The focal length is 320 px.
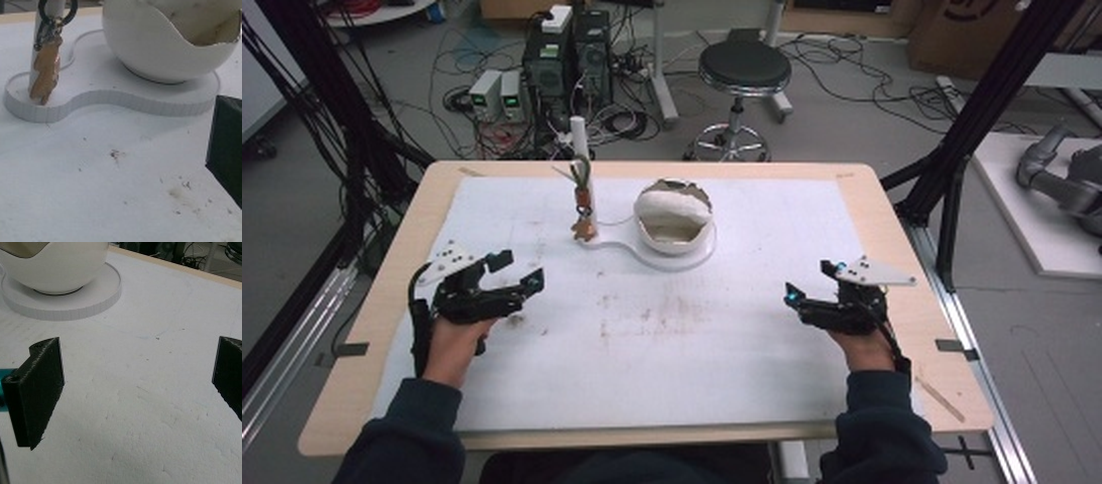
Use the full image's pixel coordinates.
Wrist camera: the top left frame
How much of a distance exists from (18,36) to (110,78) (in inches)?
5.59

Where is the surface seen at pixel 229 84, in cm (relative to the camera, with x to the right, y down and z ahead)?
(13.1, -4.6, 41.5)

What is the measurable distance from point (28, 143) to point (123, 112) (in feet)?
0.327

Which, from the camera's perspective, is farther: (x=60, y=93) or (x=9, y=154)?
(x=60, y=93)

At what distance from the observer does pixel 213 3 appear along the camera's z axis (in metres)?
0.288

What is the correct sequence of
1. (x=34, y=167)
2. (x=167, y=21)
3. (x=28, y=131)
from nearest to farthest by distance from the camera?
(x=34, y=167), (x=28, y=131), (x=167, y=21)

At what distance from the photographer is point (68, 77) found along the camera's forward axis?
295 mm

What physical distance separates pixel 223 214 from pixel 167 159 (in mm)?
55

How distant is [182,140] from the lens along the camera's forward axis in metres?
0.285

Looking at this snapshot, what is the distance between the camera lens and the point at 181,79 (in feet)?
1.039

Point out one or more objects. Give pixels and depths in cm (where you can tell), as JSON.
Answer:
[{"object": "keyring", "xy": [47, 62]}, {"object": "white egg-shaped bowl", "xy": [160, 31], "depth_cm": 27.1}]

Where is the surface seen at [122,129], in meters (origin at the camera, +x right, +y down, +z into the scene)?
(0.000, 0.007, 0.273)

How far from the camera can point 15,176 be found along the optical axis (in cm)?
19.9

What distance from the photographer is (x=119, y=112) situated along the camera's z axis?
0.292 m

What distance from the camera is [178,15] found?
28.8 cm

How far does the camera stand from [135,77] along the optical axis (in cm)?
32.7

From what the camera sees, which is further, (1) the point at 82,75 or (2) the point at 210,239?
(1) the point at 82,75

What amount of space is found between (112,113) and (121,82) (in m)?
0.037
